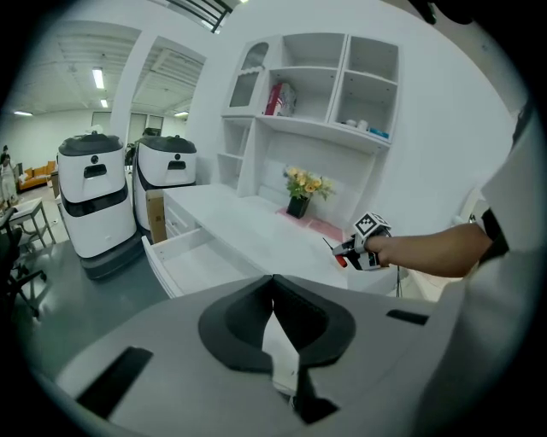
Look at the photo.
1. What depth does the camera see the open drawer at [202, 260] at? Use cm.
46.0 centimetres.
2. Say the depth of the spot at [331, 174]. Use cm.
Close to 75.1 centimetres.
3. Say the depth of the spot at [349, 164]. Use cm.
About 68.4 centimetres from the camera.
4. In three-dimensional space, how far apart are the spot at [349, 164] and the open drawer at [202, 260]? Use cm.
Just about 92.1 centimetres.
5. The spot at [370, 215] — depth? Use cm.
The spot at [370, 215] sits about 32.0 centimetres away.
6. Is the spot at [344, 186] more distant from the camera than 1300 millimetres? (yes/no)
No
